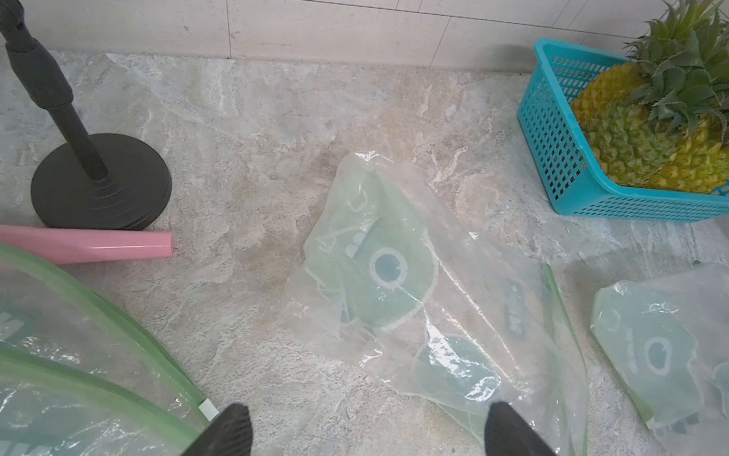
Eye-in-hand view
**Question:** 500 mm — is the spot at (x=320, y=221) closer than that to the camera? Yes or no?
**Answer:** Yes

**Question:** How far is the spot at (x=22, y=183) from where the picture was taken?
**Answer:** Around 330 mm

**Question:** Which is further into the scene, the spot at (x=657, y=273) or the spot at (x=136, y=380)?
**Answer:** The spot at (x=657, y=273)

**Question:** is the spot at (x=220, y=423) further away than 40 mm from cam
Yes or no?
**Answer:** Yes

